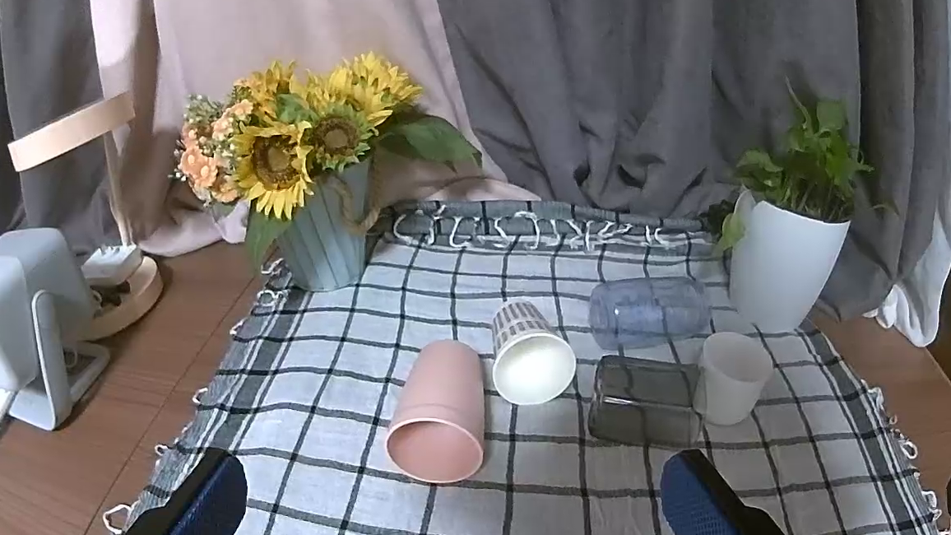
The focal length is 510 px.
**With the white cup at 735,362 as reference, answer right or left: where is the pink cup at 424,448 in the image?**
left

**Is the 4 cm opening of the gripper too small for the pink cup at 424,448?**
Yes

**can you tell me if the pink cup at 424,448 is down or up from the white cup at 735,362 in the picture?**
down

